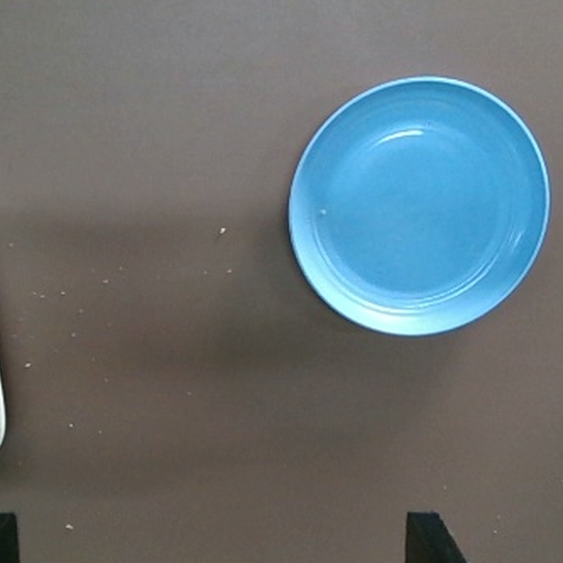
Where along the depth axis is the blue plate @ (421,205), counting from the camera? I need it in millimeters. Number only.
511

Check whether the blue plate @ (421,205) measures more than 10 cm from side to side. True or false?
True

